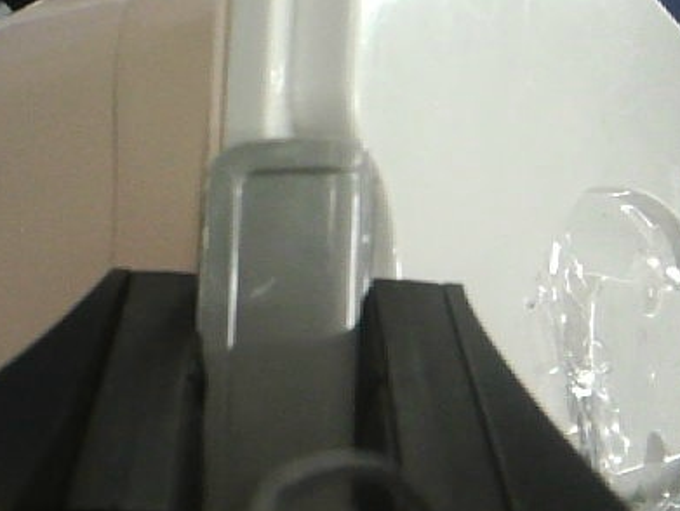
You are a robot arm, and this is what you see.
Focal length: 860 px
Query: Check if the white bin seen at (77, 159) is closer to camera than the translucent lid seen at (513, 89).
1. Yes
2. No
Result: 1
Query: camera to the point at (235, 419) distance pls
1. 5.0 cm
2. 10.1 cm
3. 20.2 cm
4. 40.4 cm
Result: 2
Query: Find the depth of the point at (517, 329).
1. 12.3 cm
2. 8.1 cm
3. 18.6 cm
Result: 3
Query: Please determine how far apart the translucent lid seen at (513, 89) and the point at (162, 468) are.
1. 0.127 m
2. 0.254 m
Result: 1
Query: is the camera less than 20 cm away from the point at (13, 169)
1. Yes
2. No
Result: 1
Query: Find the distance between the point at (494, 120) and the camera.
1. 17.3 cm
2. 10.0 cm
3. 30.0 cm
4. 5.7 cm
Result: 1
